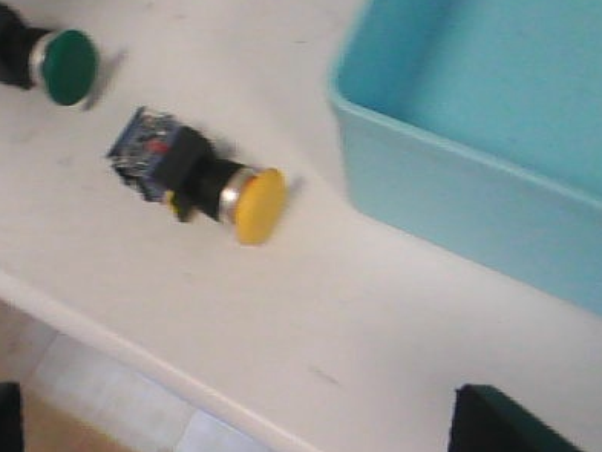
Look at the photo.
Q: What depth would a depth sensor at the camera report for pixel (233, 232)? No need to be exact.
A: 36 cm
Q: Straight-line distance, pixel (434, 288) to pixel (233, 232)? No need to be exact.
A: 10 cm
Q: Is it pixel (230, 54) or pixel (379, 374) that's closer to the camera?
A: pixel (379, 374)
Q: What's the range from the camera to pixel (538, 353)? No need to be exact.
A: 34 cm
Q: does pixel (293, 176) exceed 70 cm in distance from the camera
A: no
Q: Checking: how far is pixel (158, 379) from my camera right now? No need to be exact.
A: 34 cm
